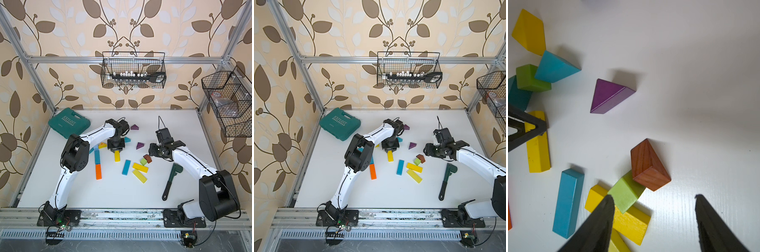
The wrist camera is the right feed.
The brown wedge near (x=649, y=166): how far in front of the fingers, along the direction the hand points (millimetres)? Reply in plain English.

About 58 millimeters, forward only.

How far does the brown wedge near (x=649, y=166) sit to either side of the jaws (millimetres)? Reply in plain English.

For the brown wedge near (x=649, y=166): 3 millimeters to the left.

